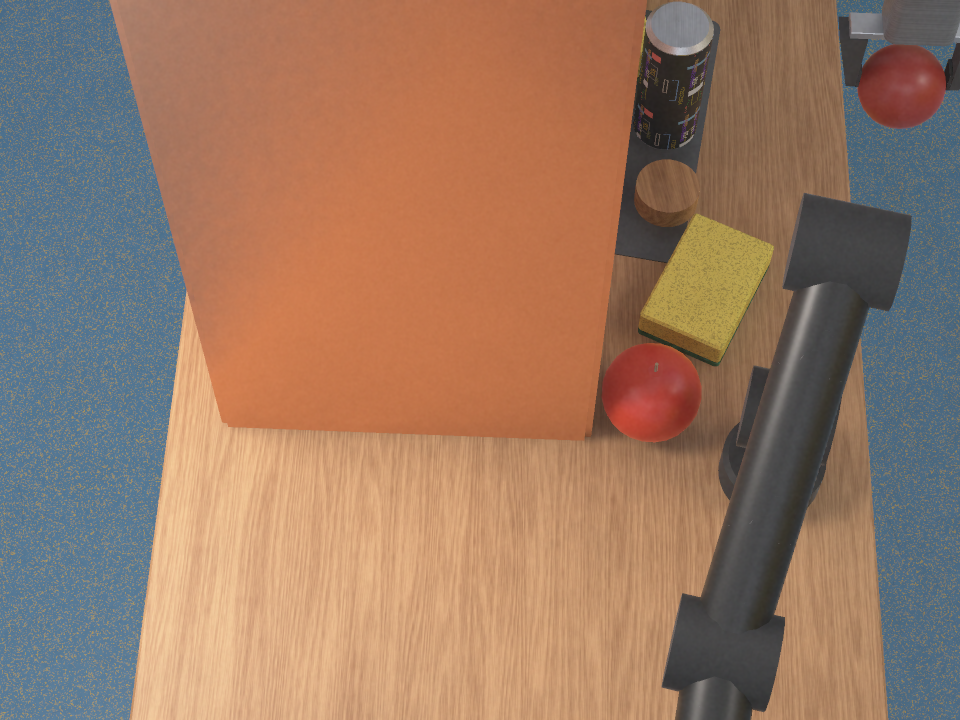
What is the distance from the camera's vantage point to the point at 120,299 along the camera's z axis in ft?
7.366

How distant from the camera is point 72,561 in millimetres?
2079

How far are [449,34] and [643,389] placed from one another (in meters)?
0.438

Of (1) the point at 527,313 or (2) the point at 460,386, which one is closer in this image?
(1) the point at 527,313

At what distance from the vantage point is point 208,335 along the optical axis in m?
1.272

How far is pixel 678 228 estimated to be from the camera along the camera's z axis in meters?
1.485

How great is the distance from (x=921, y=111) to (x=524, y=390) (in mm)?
339

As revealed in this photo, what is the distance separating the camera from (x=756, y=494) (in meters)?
1.079

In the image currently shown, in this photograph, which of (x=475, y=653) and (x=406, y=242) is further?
(x=475, y=653)

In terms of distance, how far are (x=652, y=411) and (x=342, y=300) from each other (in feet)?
0.855

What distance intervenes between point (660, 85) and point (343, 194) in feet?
1.379

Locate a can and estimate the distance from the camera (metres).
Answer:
(672, 74), 1.428 metres

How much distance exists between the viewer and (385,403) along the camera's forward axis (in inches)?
53.20

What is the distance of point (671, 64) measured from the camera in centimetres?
141.8

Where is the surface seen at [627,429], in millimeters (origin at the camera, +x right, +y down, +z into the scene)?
(110, 52, 1358)

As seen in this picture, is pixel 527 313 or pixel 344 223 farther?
pixel 527 313

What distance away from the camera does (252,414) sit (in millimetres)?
1376

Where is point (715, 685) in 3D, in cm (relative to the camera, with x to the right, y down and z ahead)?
(14.0, 19.3, 108.2)
